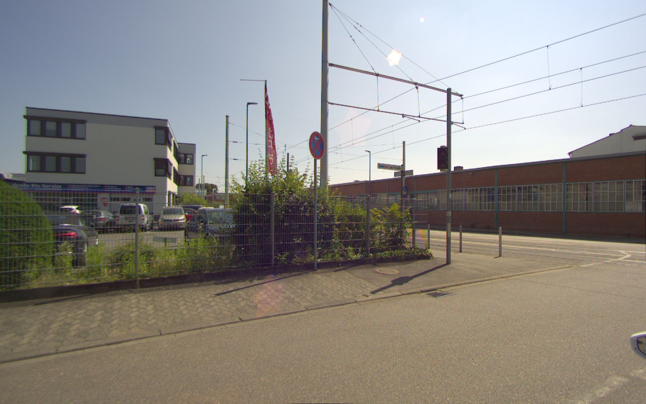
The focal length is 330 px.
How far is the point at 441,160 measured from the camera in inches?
335

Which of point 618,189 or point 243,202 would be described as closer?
point 243,202

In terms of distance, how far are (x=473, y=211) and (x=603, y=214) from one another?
956 cm

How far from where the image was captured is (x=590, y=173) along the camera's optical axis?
22.9 m

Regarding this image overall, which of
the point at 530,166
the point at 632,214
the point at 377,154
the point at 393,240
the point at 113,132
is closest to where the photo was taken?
the point at 377,154

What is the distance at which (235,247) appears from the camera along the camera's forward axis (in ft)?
26.1

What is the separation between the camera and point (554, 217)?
81.0 ft

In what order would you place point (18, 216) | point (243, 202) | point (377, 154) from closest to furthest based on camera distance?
point (18, 216)
point (243, 202)
point (377, 154)

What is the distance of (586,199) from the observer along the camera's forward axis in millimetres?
23144

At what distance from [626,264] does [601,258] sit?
0.87 meters

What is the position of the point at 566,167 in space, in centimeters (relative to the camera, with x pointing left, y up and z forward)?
(-1754, 257, 2412)

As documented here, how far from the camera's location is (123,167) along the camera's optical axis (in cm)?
3609

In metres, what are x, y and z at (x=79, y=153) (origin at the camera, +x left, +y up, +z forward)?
(29.93, 5.99, 40.38)

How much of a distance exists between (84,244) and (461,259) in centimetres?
817

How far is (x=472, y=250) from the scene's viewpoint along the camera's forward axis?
950 centimetres

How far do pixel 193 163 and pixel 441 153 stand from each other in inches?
2093

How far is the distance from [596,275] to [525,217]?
73.2ft

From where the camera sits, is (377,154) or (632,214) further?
(632,214)

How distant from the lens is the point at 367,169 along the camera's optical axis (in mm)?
44585

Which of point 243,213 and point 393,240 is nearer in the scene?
point 243,213

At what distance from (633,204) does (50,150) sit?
5447cm

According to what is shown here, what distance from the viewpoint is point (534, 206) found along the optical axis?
25847 millimetres

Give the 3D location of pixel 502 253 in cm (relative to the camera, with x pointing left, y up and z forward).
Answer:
(-490, -131, 917)
